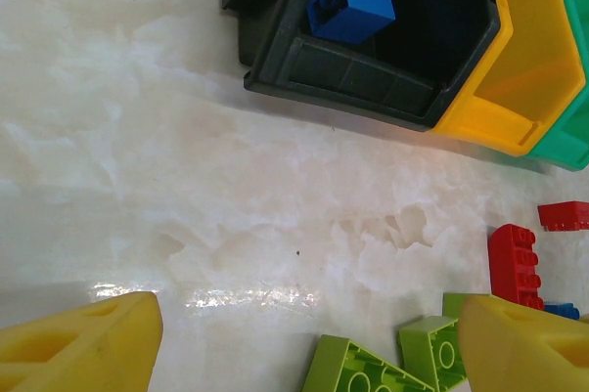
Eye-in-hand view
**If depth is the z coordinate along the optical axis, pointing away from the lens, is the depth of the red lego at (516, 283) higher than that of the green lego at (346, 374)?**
Yes.

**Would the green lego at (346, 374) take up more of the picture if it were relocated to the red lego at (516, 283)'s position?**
No.

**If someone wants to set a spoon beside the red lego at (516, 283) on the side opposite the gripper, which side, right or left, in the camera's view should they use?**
Right.

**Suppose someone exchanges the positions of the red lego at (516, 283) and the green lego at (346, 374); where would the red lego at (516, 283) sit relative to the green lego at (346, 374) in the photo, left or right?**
Left.

